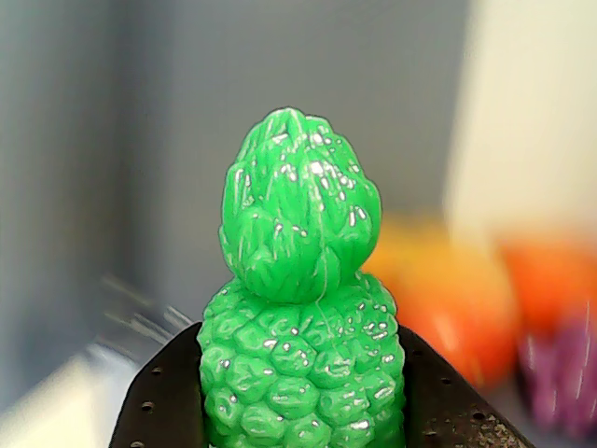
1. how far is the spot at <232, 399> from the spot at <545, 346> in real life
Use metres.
0.182m
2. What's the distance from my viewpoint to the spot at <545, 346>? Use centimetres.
24.9cm
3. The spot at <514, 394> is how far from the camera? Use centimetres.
26.9cm
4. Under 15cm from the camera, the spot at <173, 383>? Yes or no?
yes
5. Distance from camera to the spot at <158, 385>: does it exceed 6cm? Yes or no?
yes
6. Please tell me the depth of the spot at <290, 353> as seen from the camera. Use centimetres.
10.4cm
